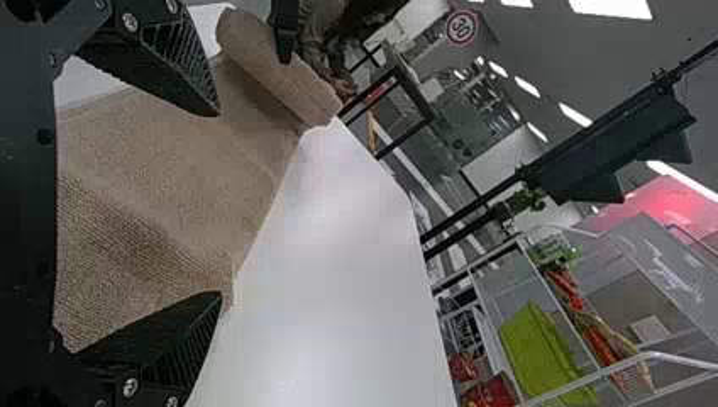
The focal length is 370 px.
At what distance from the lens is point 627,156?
1847mm

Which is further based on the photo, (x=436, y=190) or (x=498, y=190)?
(x=436, y=190)

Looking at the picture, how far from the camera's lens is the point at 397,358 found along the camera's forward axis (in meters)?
0.430

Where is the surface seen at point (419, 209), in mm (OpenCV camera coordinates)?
(735, 101, 4966)

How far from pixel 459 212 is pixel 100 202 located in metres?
2.067

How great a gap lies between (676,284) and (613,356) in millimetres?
480

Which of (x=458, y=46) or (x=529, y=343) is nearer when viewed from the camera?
(x=529, y=343)

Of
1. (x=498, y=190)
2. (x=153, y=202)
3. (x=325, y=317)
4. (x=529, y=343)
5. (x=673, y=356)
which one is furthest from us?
(x=498, y=190)

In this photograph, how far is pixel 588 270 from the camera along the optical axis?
2.087 meters

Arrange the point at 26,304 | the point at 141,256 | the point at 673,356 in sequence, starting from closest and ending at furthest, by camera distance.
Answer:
1. the point at 26,304
2. the point at 141,256
3. the point at 673,356

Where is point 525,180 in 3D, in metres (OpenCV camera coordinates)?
(0.899, -0.119, 2.045)

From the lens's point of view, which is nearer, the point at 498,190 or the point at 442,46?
the point at 498,190

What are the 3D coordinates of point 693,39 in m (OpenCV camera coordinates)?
(2.848, -1.402, 3.166)

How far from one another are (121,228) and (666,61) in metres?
4.812

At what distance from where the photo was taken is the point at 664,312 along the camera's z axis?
1.802m

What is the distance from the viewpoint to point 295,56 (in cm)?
43.9

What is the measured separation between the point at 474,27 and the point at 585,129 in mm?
5202

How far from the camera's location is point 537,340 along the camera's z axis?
4.592ft

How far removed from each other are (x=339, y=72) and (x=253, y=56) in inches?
65.63

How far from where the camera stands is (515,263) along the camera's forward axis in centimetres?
204.0

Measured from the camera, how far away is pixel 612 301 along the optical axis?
2.006 metres

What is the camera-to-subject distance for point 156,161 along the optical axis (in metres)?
0.294

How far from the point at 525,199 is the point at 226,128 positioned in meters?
10.545
